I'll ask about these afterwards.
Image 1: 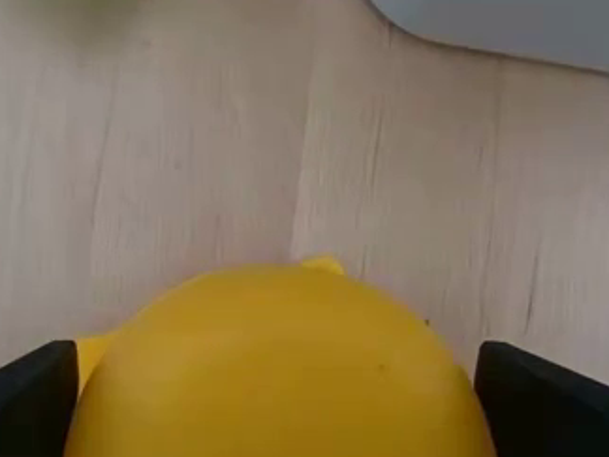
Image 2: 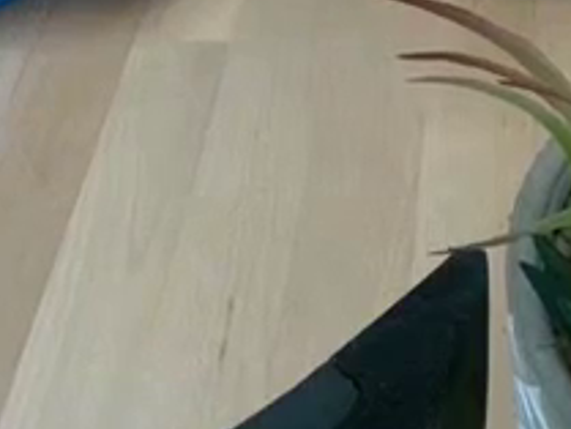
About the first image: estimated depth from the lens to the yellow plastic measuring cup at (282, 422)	0.087 m
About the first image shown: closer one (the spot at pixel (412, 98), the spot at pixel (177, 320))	The spot at pixel (177, 320)
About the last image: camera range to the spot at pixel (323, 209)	0.365 m
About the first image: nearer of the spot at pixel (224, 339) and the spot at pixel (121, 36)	The spot at pixel (224, 339)
